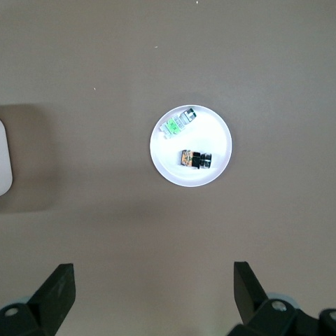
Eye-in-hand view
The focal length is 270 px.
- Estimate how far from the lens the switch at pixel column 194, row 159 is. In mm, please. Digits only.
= 610
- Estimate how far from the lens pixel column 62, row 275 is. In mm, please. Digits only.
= 135
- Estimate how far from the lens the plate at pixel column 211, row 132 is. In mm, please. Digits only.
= 618
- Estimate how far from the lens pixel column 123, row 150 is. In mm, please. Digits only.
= 636
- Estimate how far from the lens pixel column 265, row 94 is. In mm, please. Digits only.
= 605
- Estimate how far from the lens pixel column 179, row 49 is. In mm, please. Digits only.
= 599
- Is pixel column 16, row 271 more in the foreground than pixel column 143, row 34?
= Nope
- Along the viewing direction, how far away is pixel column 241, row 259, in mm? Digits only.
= 660
